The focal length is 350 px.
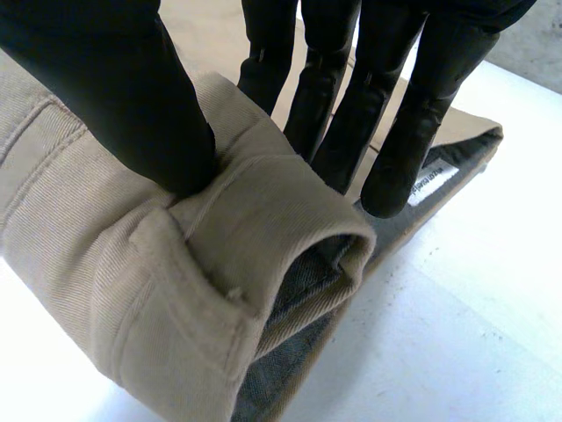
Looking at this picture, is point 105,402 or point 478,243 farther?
point 478,243

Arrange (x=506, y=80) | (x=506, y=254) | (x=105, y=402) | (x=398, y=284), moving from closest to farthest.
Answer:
(x=105, y=402)
(x=398, y=284)
(x=506, y=254)
(x=506, y=80)

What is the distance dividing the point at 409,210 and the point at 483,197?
7.1 centimetres

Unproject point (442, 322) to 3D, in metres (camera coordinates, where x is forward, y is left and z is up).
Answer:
(0.155, -0.074, -0.051)

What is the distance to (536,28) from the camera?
51.5cm

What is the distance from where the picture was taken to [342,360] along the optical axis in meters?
0.133

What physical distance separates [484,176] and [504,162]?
4.5 centimetres

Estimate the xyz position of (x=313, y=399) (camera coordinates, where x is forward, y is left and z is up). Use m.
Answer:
(0.121, -0.012, -0.067)

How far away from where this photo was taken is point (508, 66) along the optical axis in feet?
1.819

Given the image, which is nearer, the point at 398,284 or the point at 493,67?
the point at 398,284

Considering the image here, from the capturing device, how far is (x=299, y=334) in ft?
0.436

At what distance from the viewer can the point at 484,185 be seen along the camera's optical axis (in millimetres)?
250

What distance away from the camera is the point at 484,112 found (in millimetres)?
363

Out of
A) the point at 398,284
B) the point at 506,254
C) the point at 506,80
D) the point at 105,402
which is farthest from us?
the point at 506,80

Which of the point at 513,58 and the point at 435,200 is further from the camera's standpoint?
the point at 513,58

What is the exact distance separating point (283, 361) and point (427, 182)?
164 millimetres

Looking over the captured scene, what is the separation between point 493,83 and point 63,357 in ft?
1.815

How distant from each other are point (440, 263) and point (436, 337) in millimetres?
45

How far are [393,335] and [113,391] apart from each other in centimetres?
11.1

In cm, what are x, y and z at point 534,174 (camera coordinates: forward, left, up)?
(28.4, -21.2, 2.8)

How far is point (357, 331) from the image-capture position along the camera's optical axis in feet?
0.468

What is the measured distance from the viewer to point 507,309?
169 millimetres

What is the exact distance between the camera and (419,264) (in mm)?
178
